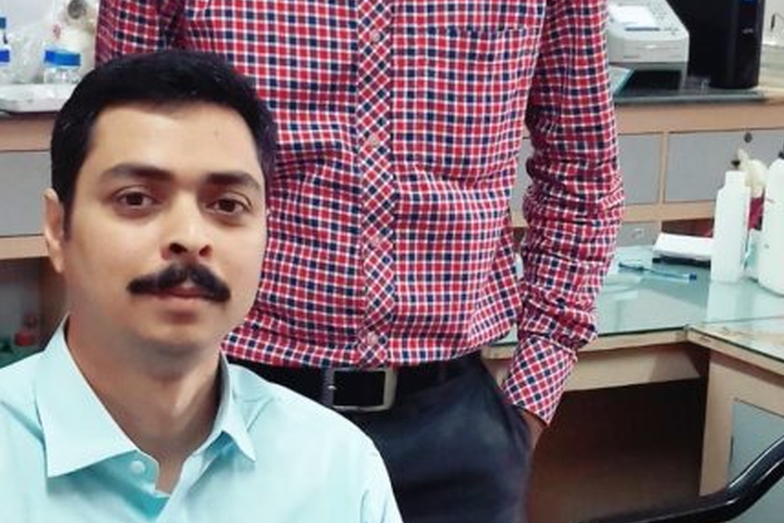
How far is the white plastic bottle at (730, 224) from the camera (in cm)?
318.4
